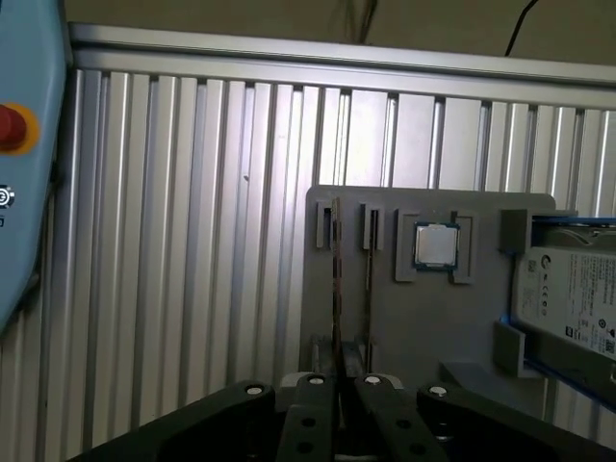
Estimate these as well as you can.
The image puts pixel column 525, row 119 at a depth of 31 centimeters.
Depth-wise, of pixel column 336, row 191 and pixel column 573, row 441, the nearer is pixel column 573, row 441.
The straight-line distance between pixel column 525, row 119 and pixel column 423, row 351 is 21 centimeters.
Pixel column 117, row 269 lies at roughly 32 centimeters from the camera.
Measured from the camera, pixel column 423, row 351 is 31 centimeters away.
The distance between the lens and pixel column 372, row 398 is 10 centimeters.
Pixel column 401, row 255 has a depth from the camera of 30 centimeters.
